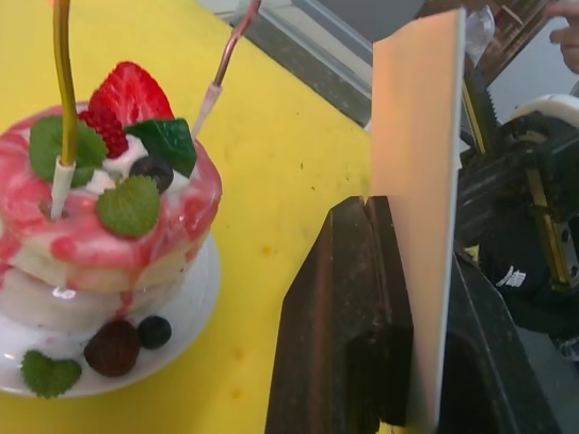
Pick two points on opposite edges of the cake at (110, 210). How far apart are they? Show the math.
Actual size: about 8.7 cm
Opposite edges: (110, 74), (110, 320)
Size in pixels = 320 - 74 = 246 px
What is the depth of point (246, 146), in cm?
29.3
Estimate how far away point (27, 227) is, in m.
0.119
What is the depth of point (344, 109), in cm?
43.7
